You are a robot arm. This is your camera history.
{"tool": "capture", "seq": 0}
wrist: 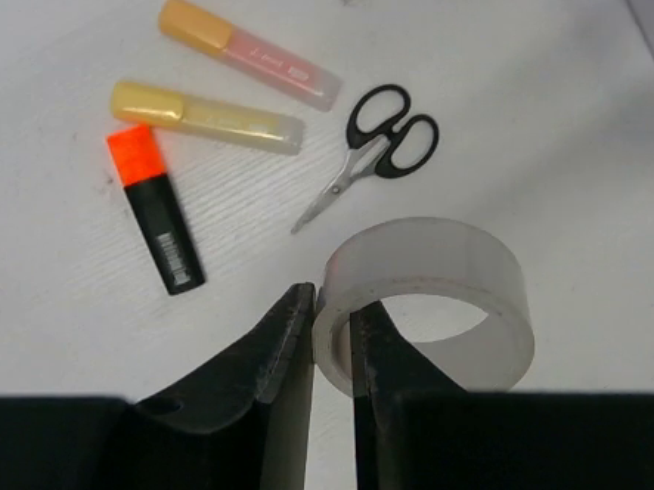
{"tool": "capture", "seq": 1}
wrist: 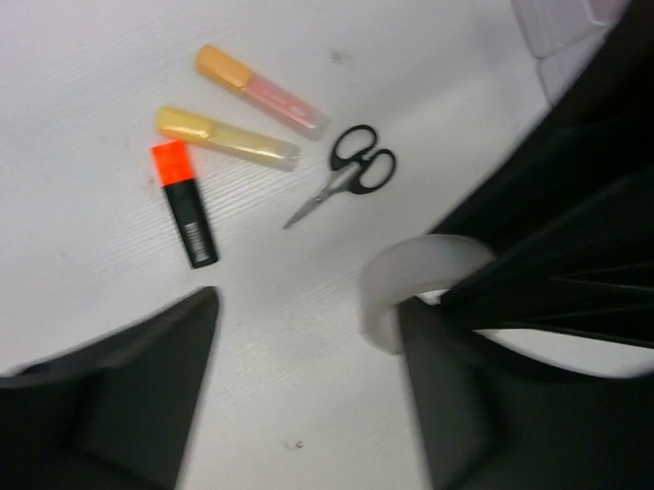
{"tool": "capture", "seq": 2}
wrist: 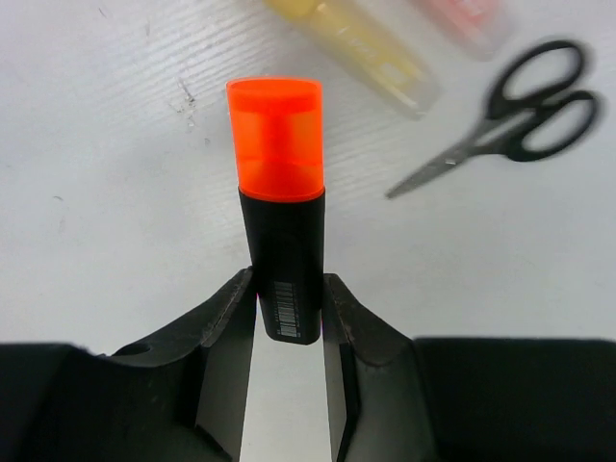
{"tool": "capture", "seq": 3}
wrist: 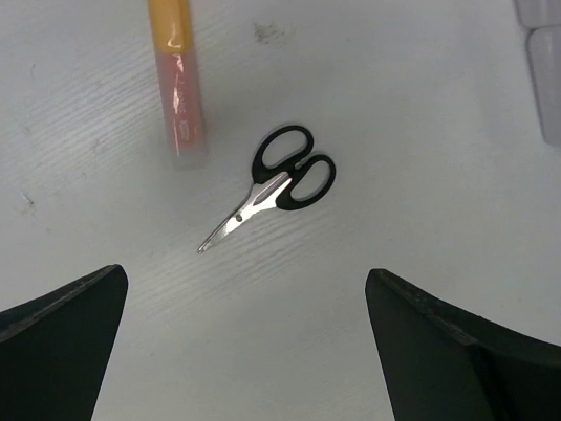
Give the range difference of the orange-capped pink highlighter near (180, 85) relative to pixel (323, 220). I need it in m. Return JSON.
{"value_m": -0.053}
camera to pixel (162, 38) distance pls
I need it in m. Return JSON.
{"value_m": 0.251}
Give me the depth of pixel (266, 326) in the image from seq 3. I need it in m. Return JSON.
{"value_m": 0.328}
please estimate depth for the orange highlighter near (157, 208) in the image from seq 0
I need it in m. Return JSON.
{"value_m": 0.355}
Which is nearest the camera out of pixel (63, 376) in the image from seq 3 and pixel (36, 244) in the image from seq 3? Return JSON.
{"value": "pixel (63, 376) in the image from seq 3"}
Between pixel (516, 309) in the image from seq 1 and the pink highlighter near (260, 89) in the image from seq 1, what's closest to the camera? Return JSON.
{"value": "pixel (516, 309) in the image from seq 1"}
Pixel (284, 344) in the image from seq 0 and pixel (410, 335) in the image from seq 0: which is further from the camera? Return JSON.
{"value": "pixel (410, 335) in the image from seq 0"}
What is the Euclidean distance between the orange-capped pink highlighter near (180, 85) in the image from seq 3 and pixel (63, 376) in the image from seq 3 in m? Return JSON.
{"value_m": 0.201}
